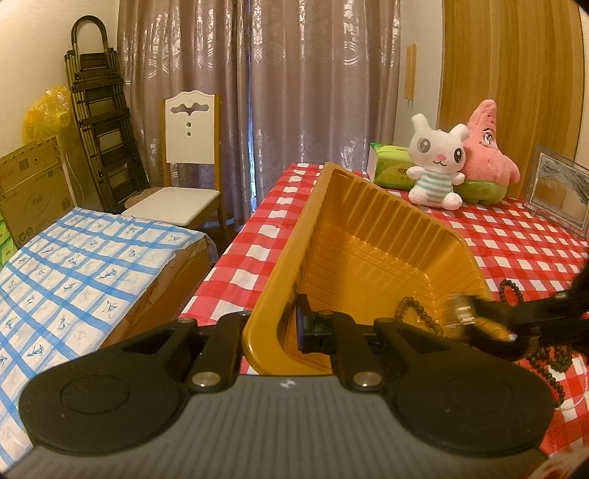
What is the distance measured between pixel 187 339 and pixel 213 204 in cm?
135.4

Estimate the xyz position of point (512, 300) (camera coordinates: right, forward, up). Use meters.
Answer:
(0.306, 0.271, -0.091)

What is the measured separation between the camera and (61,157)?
1.186 m

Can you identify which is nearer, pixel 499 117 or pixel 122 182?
pixel 499 117

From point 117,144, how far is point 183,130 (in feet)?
2.691

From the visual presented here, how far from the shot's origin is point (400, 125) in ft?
3.759

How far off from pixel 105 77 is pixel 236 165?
1243 mm

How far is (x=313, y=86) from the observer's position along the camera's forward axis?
52.41 inches

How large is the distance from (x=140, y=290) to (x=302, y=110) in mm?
1207

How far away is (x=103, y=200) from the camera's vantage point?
1.556 m

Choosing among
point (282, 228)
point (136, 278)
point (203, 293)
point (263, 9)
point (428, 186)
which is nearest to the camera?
point (203, 293)

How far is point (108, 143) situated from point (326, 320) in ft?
6.923

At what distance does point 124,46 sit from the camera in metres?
1.405

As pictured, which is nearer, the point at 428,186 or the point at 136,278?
the point at 428,186

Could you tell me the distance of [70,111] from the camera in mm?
1142

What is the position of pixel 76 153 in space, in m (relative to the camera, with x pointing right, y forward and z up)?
(-1.328, 1.300, 0.501)

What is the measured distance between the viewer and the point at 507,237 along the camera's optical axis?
0.407m

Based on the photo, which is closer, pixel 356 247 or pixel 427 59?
pixel 356 247

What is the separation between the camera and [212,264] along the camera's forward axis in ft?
3.386

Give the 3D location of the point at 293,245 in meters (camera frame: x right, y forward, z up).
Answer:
(0.003, 0.167, -0.007)

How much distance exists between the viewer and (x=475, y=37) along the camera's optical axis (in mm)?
411

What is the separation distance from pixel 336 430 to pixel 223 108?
1654mm

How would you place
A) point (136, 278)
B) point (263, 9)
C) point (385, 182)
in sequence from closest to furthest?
1. point (385, 182)
2. point (136, 278)
3. point (263, 9)
